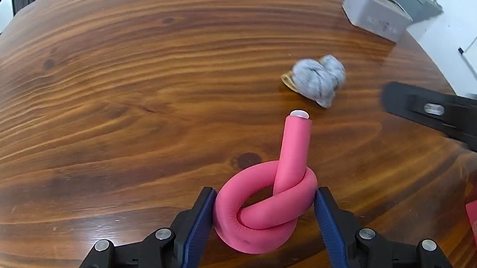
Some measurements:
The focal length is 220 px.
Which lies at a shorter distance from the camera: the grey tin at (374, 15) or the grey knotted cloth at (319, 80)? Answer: The grey knotted cloth.
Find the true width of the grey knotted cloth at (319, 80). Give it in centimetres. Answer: 4.3 cm.
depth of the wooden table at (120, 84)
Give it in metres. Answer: 0.168 m.
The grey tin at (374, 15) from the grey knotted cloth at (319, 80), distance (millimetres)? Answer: 235 mm.
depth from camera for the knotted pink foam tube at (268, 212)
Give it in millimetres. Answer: 104 mm.
